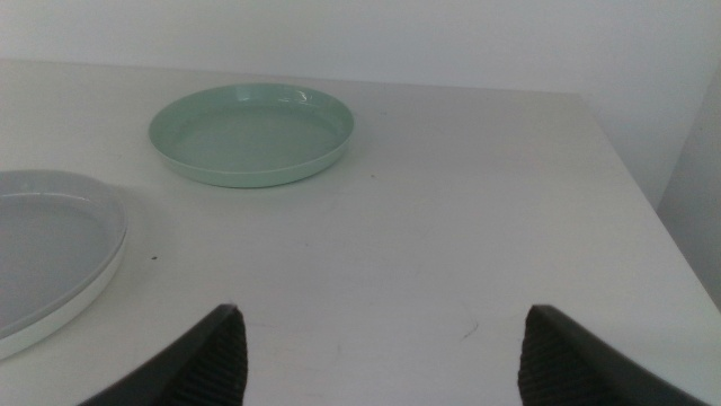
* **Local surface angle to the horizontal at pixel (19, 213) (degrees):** 1
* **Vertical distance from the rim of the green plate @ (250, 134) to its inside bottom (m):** 0.02
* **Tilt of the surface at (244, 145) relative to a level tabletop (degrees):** 0
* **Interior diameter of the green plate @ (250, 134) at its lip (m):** 0.17
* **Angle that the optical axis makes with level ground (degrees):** 35
